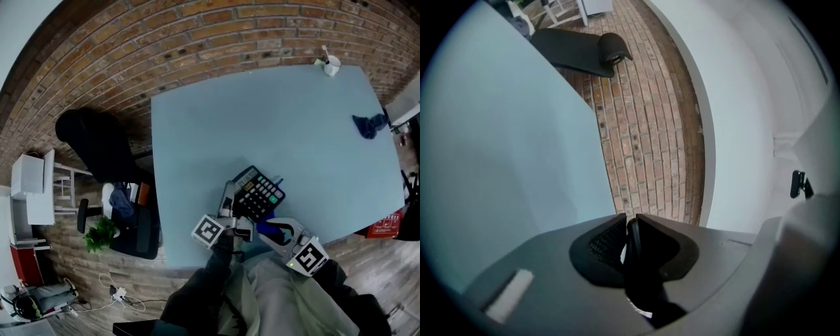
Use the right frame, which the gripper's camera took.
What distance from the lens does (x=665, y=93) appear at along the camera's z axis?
0.543m

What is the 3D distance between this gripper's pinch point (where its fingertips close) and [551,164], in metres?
0.179

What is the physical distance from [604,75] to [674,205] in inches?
36.16

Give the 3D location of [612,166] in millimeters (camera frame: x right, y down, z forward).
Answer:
(-100, -2, 608)

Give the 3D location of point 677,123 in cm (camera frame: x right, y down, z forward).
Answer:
(31.6, -28.7, 58.3)

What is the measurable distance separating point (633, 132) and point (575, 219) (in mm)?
522

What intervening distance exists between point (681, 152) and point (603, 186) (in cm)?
53.8

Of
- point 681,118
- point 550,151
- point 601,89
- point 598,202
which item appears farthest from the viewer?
point 681,118

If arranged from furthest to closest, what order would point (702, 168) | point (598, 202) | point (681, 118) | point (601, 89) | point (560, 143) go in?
point (702, 168) → point (681, 118) → point (601, 89) → point (598, 202) → point (560, 143)

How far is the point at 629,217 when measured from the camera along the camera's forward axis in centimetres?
68.4

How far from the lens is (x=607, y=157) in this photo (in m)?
0.595

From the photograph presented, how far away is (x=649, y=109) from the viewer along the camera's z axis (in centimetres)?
55.9

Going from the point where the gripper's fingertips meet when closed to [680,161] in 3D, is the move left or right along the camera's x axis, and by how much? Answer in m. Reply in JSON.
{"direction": "right", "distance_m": 0.337}

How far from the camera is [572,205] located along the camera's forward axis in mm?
214

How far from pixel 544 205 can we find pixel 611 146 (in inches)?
19.45

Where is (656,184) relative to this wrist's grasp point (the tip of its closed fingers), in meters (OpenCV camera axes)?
(0.175, 0.064, 0.539)

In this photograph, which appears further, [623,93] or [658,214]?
[658,214]

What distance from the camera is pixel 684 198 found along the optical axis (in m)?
0.686

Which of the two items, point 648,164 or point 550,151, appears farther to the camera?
point 648,164

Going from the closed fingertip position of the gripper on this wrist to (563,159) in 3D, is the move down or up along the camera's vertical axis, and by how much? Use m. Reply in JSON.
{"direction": "up", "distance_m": 0.070}

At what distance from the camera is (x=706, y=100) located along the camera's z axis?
445mm

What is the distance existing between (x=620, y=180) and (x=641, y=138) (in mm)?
298

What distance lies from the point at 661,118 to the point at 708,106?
0.312 metres

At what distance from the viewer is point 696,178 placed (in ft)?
2.172

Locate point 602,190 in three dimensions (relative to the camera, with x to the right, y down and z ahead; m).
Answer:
(-0.134, 0.115, 0.472)

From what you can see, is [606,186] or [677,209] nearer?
[606,186]

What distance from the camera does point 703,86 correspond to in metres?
0.423
